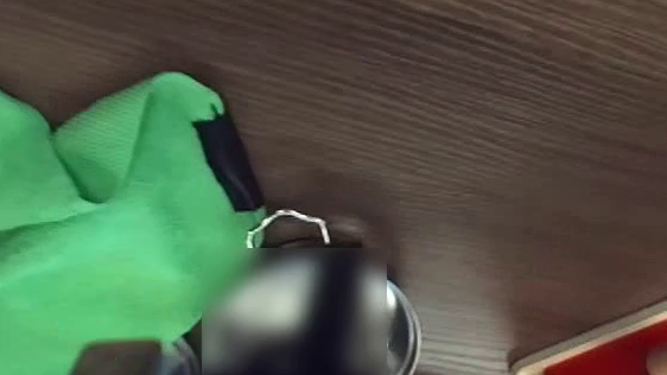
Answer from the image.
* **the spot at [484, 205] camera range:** 0.418 meters
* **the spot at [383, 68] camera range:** 0.386 meters
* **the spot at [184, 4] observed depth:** 0.373 meters
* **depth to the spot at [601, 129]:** 0.400 meters
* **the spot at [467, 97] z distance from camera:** 0.393 meters
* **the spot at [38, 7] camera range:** 0.374 meters
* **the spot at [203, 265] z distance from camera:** 0.421 meters
